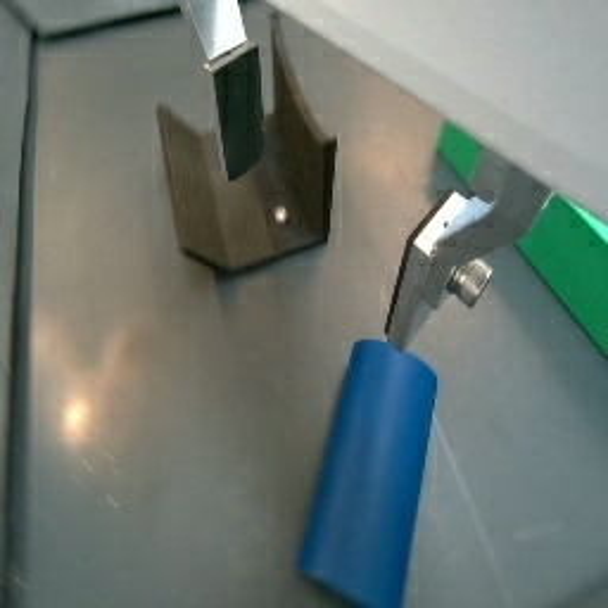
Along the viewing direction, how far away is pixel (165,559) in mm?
The depth is 200 mm.
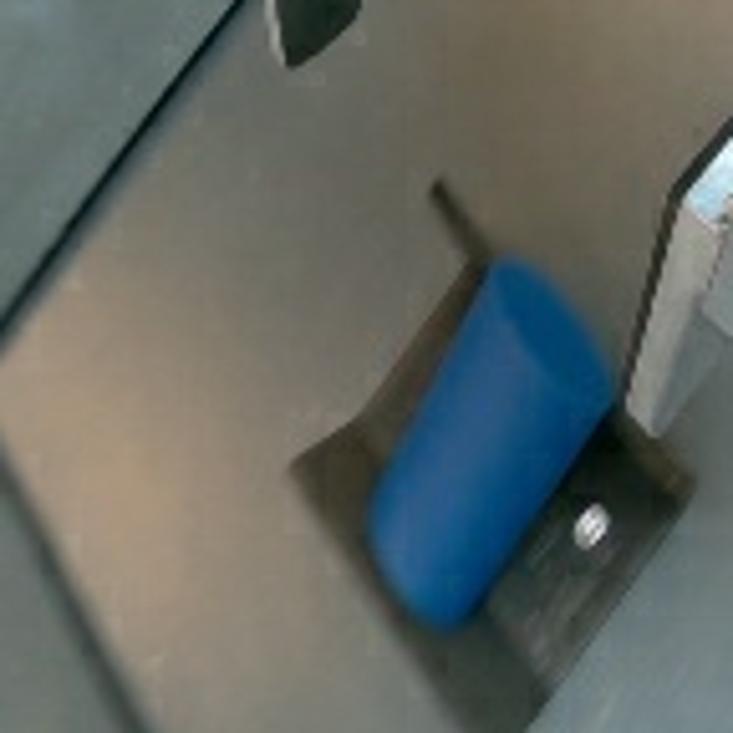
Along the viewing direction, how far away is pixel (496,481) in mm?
The depth is 265 mm.
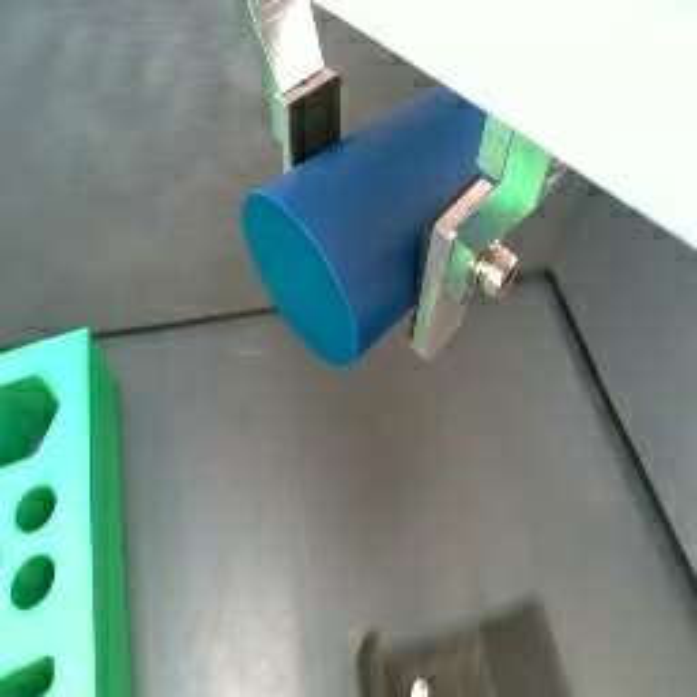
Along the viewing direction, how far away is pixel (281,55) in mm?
The depth is 134 mm.
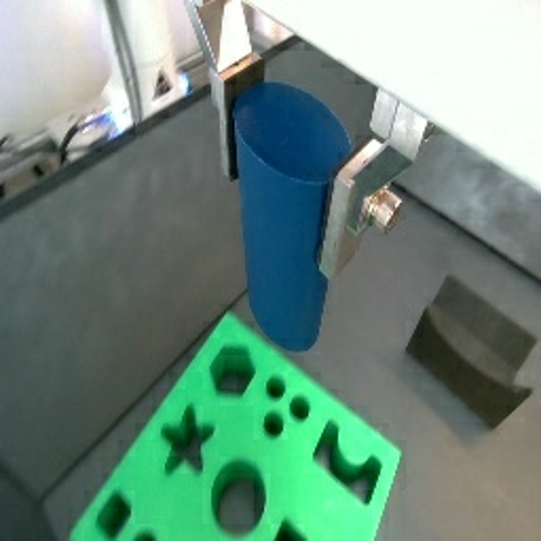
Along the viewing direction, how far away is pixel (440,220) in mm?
The depth is 577 mm.
